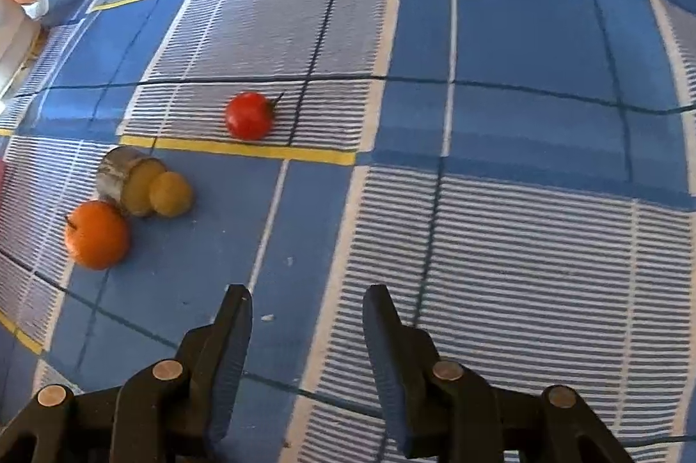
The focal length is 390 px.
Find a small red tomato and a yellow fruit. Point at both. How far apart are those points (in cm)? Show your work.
Small red tomato: pixel (249, 112), depth ≈ 19.6 cm
Yellow fruit: pixel (171, 195), depth ≈ 19.6 cm
Gap across the image ≈ 5.9 cm
Depth gap = 19.6 - 19.6 = 0.0 cm
Total distance = √(gap across the image² + depth gap²) = √(5.9² + 0.0²) = 5.9 cm
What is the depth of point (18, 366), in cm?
20.1
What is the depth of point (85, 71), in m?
0.30
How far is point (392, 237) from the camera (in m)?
0.17
